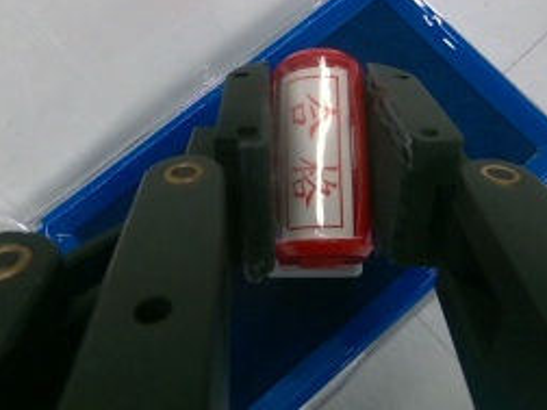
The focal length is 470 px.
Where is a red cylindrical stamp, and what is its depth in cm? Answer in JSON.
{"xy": [317, 79], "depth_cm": 10.7}
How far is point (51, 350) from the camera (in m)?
0.061
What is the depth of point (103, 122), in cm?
15.7
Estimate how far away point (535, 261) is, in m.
0.060
